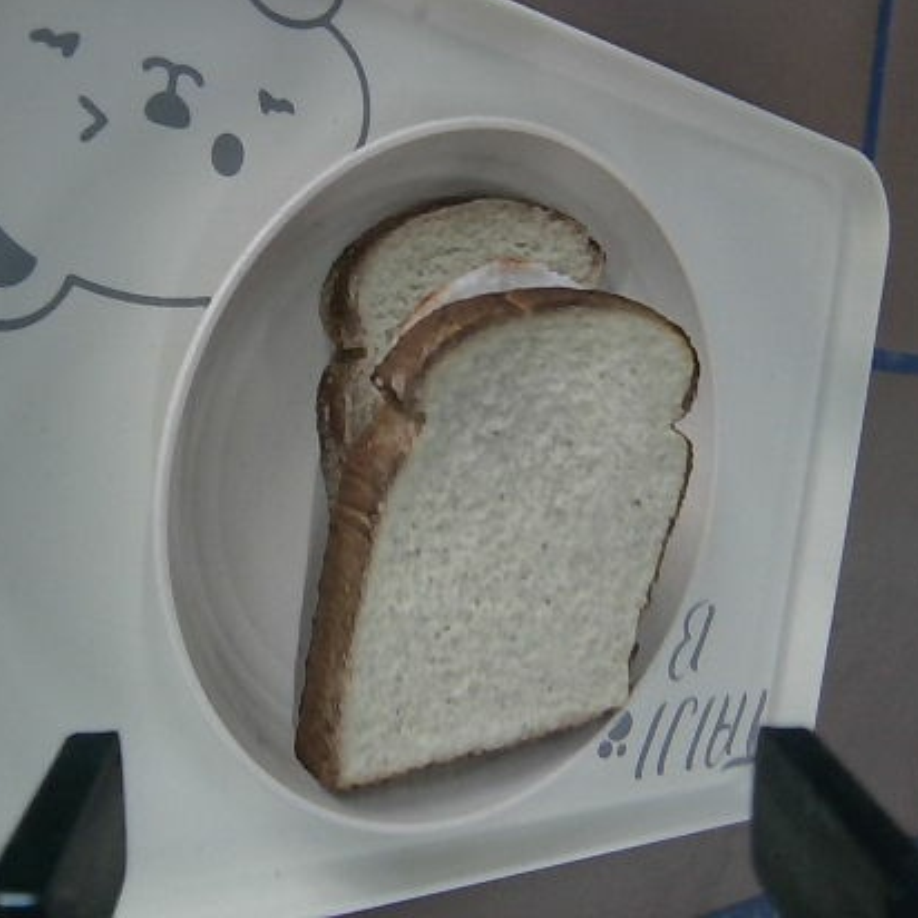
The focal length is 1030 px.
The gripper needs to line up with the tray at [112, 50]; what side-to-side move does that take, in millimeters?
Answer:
68 mm left, approximately.
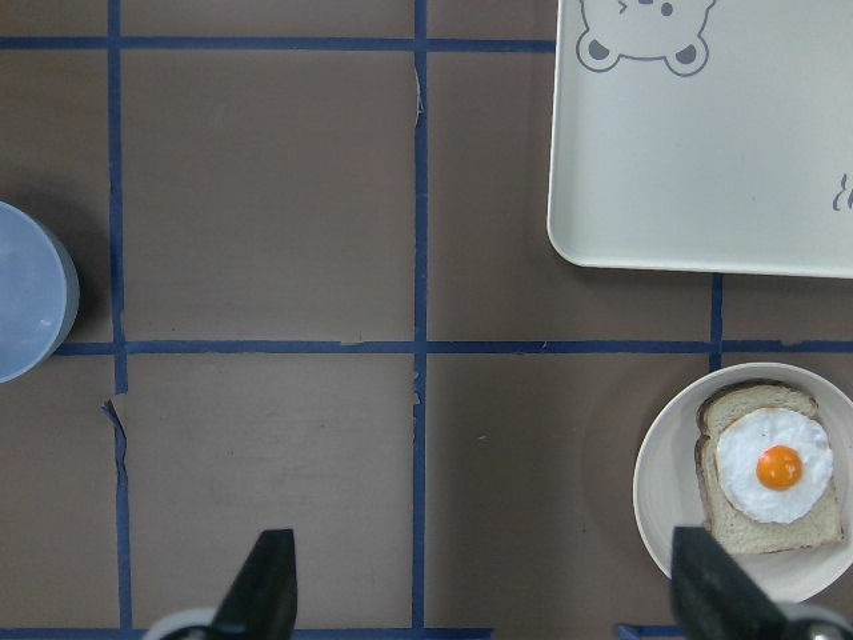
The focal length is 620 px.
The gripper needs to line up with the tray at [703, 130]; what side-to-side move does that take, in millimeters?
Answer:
201 mm right, approximately.
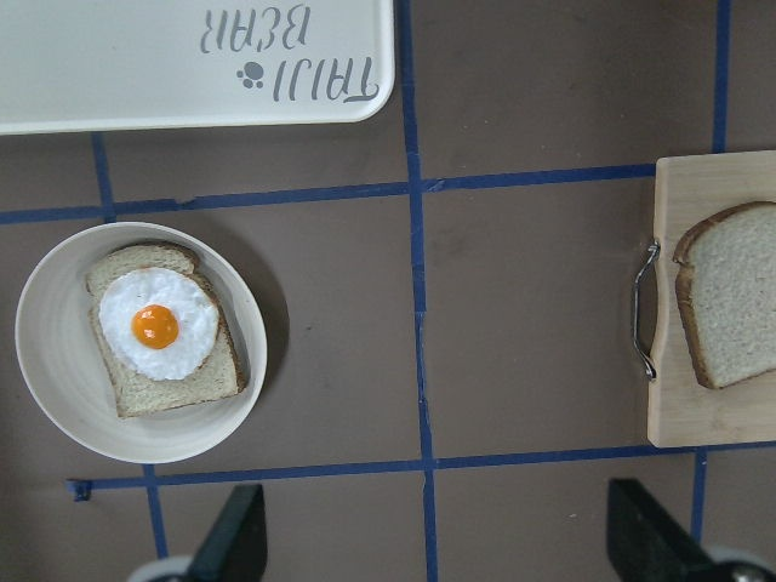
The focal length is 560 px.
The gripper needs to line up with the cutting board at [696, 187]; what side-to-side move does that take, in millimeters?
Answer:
220 mm right, approximately.
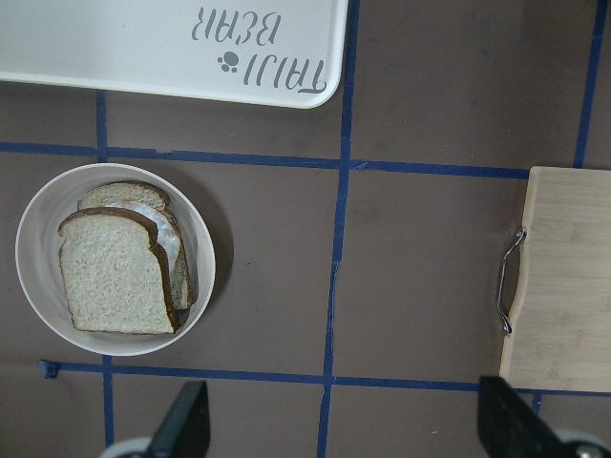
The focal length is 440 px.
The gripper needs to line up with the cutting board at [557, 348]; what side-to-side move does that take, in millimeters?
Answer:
252 mm right, approximately.
